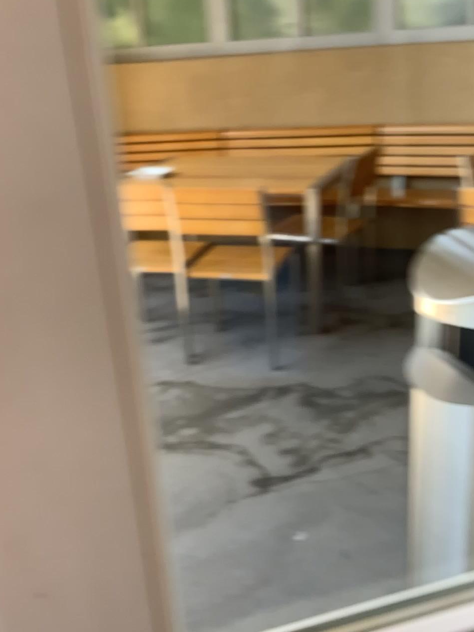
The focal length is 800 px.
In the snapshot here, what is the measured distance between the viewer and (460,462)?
225 centimetres

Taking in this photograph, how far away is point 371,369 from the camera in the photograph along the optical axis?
3.70 metres

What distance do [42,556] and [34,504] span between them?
0.16 feet

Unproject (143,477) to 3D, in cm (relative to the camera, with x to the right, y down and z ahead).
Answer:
(-7, 13, 62)

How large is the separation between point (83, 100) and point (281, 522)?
7.28 ft

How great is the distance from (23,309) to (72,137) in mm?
118

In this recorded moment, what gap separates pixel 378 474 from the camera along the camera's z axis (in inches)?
113

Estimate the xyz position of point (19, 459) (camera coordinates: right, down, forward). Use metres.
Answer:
(-0.16, 0.10, 0.58)

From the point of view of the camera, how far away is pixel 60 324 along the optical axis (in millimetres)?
552

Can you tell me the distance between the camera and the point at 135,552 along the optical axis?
62 centimetres

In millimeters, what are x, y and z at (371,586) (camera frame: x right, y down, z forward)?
(227, 458, 1336)

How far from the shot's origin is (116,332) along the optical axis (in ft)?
1.83

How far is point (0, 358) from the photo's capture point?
0.55 m

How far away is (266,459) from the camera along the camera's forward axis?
9.82 ft

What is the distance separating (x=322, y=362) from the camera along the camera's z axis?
12.3 feet
